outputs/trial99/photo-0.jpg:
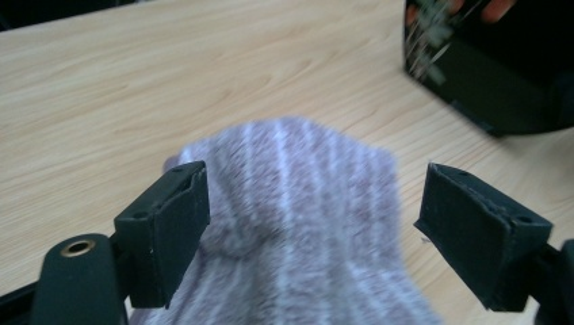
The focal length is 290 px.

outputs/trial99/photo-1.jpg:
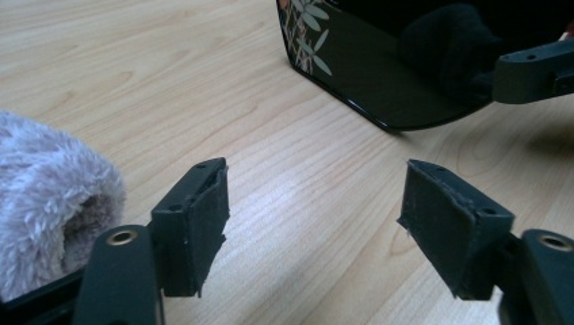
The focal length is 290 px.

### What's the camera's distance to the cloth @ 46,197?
7.6 cm

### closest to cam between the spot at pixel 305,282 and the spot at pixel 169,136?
The spot at pixel 305,282

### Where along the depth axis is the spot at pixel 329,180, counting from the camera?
17.1 cm

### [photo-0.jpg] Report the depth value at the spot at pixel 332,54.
30.7 cm

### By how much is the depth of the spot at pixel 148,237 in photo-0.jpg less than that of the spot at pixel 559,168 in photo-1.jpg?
12.5 cm

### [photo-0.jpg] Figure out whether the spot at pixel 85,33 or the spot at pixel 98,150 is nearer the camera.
The spot at pixel 98,150

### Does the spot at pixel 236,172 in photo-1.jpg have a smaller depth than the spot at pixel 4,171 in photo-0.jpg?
Yes

